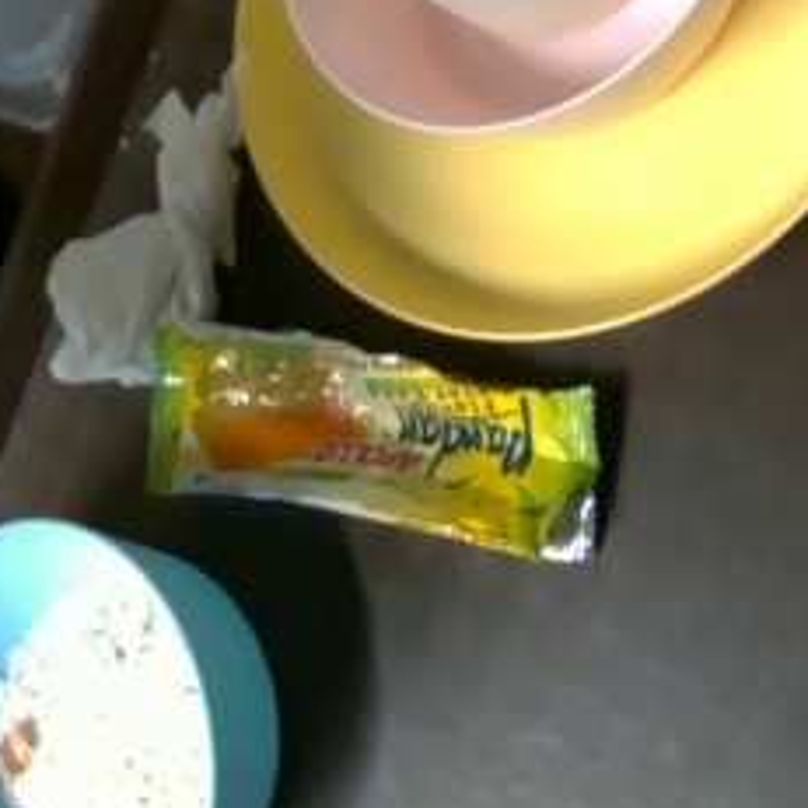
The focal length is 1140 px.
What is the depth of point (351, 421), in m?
0.307
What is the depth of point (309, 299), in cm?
32.6
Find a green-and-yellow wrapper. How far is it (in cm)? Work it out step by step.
Location: (327, 424)
Edges: (364, 514), (391, 359)
Size in the image = sqrt((391 - 364)^2 + (514 - 359)^2) = 157 px
Actual size ≈ 4.1 cm
Depth = focal length * actual size / size in the image = 1140 * 4.1 / 157 = 29.8 cm
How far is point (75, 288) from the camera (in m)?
0.321
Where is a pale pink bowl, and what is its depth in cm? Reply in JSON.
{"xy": [417, 68], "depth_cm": 28.9}
